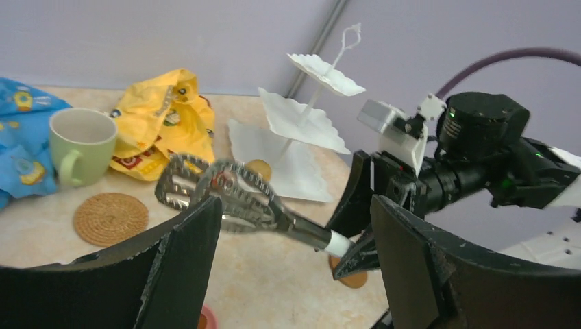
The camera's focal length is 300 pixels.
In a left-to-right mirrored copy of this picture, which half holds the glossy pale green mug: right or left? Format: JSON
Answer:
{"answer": "right"}
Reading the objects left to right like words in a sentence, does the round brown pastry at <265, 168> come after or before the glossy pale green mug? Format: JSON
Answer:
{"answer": "after"}
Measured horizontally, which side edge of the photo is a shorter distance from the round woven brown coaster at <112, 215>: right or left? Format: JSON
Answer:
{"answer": "left"}
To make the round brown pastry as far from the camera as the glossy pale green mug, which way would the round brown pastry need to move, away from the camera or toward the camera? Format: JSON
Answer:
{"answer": "toward the camera"}
